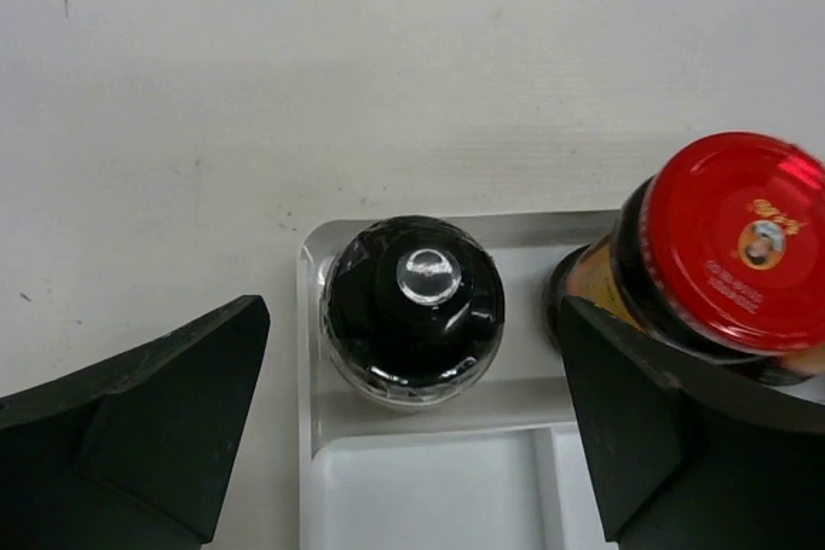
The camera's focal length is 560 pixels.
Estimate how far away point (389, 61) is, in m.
0.324
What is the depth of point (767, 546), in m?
0.063
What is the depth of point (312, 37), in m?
0.326
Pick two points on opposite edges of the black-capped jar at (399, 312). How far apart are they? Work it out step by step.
True span ≈ 5.7 cm
Edges: (321, 312), (503, 312)
Apparent span = 503 - 321 = 182 px
